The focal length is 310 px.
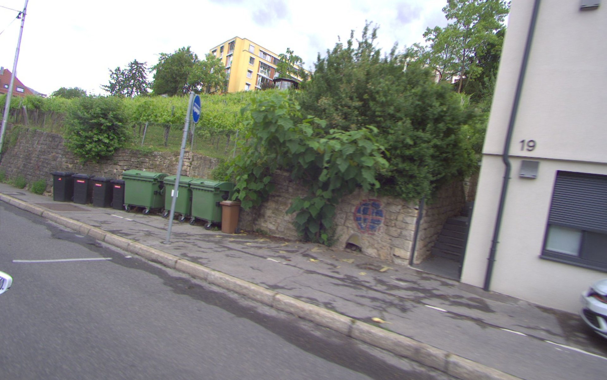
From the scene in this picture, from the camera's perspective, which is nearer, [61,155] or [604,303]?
[604,303]

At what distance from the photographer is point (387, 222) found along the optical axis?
7726 millimetres

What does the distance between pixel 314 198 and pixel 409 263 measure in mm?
2975

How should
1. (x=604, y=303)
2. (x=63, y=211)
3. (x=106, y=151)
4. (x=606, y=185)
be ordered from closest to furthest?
1. (x=604, y=303)
2. (x=606, y=185)
3. (x=63, y=211)
4. (x=106, y=151)

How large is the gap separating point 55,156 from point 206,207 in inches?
334

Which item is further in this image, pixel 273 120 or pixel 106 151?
pixel 106 151

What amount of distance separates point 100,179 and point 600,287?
44.3 ft

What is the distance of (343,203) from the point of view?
8403mm

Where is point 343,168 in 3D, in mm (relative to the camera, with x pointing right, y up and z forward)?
(745, 567, 6095)

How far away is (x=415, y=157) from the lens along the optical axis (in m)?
7.04

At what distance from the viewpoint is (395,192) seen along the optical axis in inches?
303

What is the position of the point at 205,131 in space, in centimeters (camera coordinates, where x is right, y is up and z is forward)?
(-419, 272, 1320)

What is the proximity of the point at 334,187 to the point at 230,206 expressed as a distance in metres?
3.82

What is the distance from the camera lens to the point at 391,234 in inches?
301

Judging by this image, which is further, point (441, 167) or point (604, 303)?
point (441, 167)

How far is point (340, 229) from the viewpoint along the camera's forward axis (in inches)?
331

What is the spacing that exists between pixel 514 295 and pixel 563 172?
7.91 ft

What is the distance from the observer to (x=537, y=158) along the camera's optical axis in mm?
5911

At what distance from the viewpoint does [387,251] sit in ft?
25.0

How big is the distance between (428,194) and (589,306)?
3.66 m

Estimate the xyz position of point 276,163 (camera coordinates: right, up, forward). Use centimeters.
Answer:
(-80, 94, 875)

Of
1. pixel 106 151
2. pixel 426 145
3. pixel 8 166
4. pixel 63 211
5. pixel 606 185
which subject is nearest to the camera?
pixel 606 185

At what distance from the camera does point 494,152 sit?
6.32 meters
